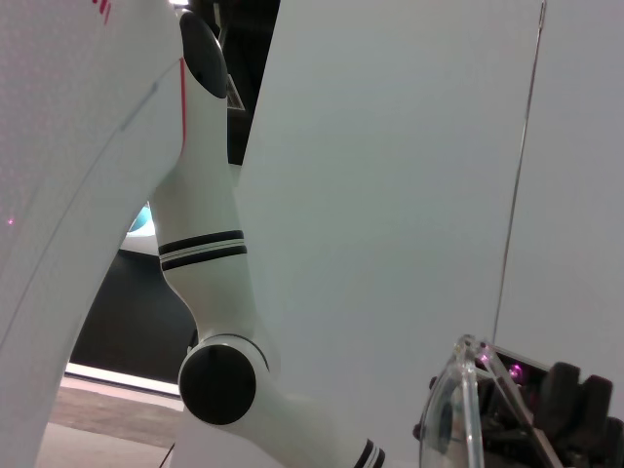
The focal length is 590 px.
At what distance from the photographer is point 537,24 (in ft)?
2.340

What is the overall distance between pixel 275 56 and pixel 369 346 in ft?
1.209

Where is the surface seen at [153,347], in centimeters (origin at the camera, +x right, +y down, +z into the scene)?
(-80.4, 54.7, 289.1)

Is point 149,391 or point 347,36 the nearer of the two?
point 347,36

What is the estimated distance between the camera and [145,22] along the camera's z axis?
0.274 m

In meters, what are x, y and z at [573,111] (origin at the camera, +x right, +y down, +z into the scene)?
(0.293, -0.143, 0.685)

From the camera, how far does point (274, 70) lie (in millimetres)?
724

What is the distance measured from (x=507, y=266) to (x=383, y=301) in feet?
0.462

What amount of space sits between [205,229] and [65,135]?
20.1 cm

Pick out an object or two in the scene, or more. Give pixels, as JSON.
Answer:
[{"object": "glasses", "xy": [465, 410]}]

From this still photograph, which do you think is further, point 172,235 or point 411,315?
point 411,315

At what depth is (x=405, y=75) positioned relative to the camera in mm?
711

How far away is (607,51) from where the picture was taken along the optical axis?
699mm

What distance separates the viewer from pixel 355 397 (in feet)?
2.069

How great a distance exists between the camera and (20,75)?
0.650 ft

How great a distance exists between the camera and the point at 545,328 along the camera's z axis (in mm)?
634

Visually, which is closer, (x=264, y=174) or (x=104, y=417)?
(x=264, y=174)

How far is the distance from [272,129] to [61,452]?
81.40 inches
